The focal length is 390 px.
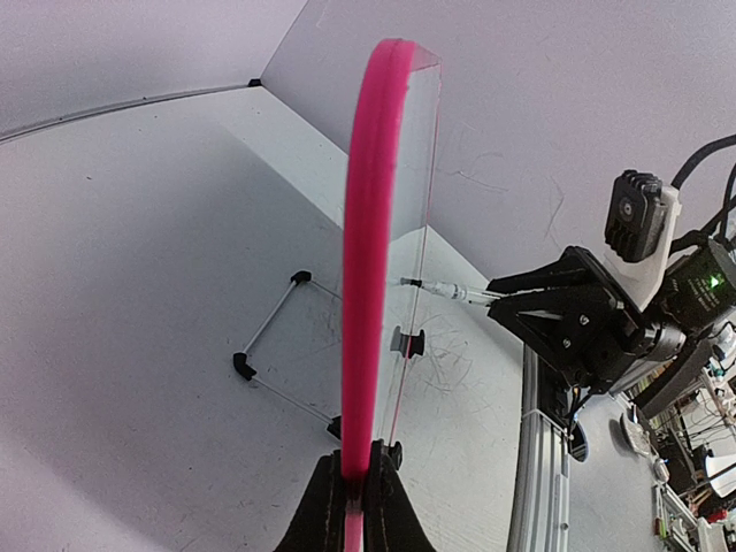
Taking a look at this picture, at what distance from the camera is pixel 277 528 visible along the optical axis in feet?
0.80

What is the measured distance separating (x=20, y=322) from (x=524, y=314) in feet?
1.20

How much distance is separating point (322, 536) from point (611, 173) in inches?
29.13

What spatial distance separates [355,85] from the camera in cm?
69.7

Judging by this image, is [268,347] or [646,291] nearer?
[646,291]

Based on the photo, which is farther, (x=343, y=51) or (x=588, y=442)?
(x=343, y=51)

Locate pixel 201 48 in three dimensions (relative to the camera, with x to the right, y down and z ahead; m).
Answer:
(-0.252, -0.354, 0.529)

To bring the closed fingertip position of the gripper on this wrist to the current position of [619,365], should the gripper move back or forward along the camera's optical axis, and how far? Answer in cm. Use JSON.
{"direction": "forward", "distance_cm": 12.1}

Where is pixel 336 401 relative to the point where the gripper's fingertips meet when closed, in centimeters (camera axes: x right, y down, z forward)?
(-2.1, 7.5, 26.4)

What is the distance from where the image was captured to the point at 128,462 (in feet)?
0.70

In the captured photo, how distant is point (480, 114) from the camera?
64.0 centimetres

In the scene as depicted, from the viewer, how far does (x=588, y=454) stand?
529mm

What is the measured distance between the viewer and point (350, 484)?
79 mm

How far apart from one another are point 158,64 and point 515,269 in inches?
28.90

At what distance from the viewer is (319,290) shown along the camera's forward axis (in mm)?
445

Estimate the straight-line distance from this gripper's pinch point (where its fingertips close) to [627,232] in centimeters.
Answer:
21.5

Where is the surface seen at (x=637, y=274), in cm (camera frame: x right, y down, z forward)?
(18.5, 0.4, 21.4)

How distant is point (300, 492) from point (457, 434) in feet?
0.71

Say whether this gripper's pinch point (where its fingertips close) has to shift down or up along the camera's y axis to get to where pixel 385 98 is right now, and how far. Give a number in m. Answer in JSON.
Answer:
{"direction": "up", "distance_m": 0.076}

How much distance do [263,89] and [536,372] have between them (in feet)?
2.42

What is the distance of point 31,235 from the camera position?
262 mm

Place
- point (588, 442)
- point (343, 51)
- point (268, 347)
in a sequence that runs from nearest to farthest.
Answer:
point (268, 347) < point (588, 442) < point (343, 51)

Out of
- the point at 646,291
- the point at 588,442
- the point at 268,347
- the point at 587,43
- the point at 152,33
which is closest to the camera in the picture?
the point at 646,291

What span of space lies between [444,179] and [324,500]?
0.70 m

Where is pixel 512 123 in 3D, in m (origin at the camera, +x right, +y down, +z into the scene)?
(0.274, -0.258, 0.627)

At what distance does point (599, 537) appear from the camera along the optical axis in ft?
1.39

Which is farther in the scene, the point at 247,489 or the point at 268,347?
the point at 268,347
